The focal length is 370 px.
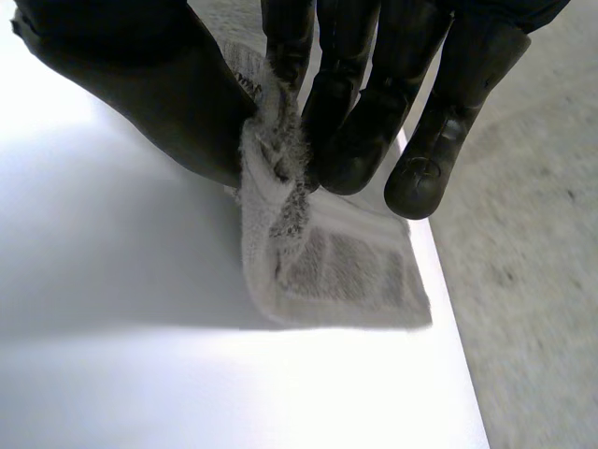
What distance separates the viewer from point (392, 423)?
280 mm

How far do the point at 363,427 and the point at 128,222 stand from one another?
0.673 feet

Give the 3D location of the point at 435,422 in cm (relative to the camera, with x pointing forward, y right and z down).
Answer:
(33.7, 12.9, 18.5)

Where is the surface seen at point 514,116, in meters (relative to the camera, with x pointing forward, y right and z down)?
(0.482, 0.289, -0.139)

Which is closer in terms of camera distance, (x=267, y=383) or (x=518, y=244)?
(x=267, y=383)

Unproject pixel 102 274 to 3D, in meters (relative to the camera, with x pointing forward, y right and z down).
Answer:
(0.153, -0.081, 0.022)

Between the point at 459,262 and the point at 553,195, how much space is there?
13.5cm

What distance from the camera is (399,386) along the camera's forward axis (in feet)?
1.002

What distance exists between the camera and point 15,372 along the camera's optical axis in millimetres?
122

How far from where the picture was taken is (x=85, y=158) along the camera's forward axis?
16.2cm

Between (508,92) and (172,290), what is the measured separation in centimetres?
51.3

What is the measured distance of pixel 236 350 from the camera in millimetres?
191

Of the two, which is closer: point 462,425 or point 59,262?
point 59,262

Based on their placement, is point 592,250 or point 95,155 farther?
point 592,250

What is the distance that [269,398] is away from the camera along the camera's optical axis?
0.196 meters

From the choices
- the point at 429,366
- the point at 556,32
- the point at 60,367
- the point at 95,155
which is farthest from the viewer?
the point at 556,32

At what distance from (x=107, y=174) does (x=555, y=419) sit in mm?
494

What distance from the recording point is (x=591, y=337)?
39.1 centimetres

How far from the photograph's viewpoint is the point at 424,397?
33.6cm

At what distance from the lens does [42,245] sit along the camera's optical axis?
0.457 ft

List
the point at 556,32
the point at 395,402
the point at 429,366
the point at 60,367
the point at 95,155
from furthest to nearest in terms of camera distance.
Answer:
1. the point at 556,32
2. the point at 429,366
3. the point at 395,402
4. the point at 95,155
5. the point at 60,367

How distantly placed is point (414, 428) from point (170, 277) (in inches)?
9.81

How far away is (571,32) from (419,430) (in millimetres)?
502
